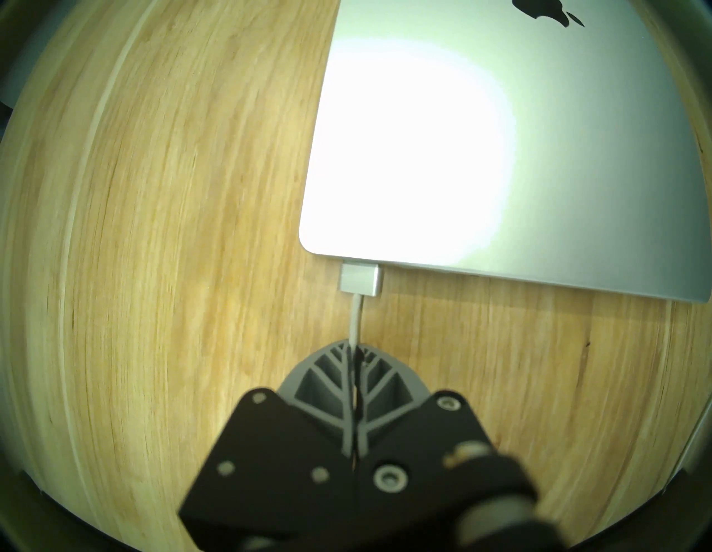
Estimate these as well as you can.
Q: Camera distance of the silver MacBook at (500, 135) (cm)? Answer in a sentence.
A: From where the picture was taken, the silver MacBook at (500, 135) is about 10.4 centimetres away.
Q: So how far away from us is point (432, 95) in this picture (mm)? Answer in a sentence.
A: Point (432, 95) is at a depth of 107 millimetres.
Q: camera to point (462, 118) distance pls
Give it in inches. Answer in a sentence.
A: In this image, the depth of point (462, 118) is roughly 4.2 inches.
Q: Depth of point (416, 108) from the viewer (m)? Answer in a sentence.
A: Point (416, 108) has a depth from the camera of 0.108 metres.
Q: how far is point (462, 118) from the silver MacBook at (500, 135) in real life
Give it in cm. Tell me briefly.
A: Straight-line distance, the silver MacBook at (500, 135) to point (462, 118): 1.7 centimetres.
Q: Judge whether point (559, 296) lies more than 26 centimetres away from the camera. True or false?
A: false
